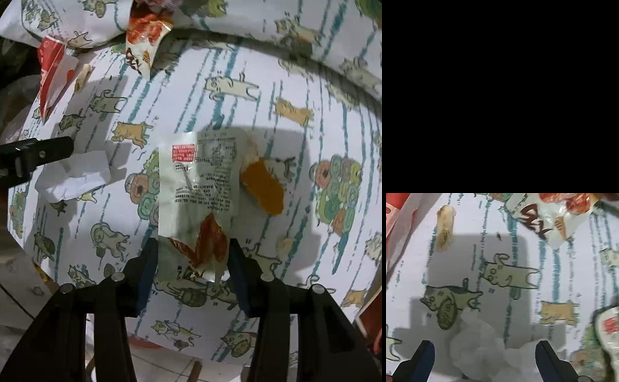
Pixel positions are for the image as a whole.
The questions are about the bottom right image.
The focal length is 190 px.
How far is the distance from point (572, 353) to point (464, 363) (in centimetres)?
10.3

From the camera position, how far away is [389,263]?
0.140m

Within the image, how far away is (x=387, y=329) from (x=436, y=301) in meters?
0.053

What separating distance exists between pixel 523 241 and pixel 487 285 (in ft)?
0.189

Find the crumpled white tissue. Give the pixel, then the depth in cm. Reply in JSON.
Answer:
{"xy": [482, 351], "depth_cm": 15.2}

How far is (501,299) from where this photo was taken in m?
0.164

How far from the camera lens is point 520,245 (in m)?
0.178

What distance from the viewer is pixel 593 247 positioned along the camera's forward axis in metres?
0.193

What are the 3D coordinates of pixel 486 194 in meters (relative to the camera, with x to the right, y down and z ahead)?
(-0.016, -0.100, 0.183)

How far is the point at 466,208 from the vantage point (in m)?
0.176

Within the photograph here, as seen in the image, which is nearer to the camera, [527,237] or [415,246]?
[415,246]

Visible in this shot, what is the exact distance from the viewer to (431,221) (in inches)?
6.59

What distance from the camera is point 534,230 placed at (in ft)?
0.593

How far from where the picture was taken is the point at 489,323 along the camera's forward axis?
15.8cm

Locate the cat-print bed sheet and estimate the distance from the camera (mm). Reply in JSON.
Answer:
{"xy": [516, 279], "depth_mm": 170}

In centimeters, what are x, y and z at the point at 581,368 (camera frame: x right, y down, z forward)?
(8.1, 8.1, 16.3)

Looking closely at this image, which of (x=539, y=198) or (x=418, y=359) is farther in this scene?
(x=539, y=198)

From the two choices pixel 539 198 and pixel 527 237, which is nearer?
pixel 539 198

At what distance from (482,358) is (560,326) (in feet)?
0.254
